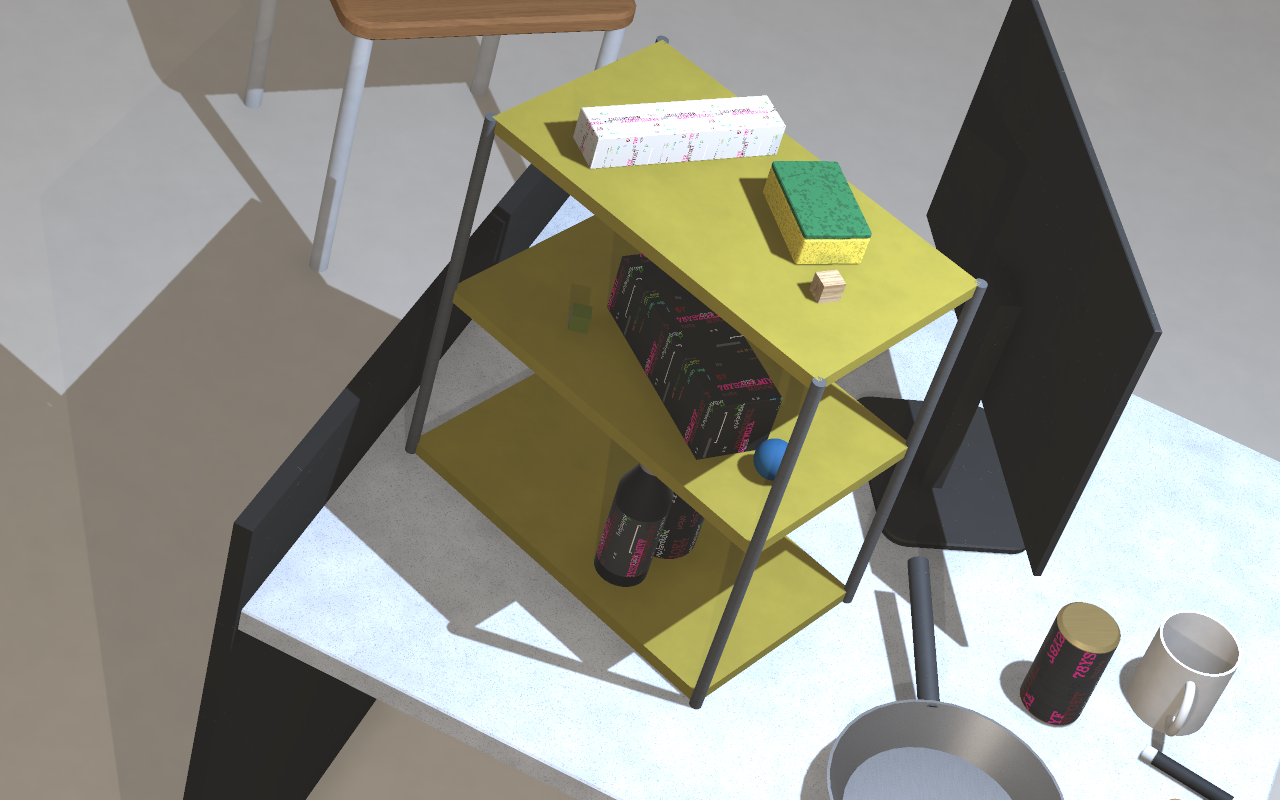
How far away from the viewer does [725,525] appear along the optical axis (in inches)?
96.14

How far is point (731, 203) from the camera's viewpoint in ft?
7.97

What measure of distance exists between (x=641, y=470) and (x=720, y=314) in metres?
0.28

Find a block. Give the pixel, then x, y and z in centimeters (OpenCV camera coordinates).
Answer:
[580, 318], at (-5.8, -7.9, 256.8)

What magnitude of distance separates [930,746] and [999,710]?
0.341ft

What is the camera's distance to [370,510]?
266.4 centimetres

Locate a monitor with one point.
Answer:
[1030,321]

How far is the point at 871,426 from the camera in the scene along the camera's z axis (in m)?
2.58

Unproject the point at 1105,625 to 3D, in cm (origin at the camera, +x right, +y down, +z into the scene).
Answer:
(46.0, 22.3, 261.2)

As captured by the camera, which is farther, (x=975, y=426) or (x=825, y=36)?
(x=825, y=36)

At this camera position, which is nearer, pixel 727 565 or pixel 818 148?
pixel 727 565

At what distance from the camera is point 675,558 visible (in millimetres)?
2693

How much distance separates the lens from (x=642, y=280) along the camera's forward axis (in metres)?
2.55

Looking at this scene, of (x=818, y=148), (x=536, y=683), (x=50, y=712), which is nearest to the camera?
(x=536, y=683)

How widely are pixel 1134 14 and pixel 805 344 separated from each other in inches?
110.72

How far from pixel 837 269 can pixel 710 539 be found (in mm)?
433

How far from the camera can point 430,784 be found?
10.761 feet

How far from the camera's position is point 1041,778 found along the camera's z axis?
256.4 cm

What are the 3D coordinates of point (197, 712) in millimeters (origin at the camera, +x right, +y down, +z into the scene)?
(-548, 387, 3277)
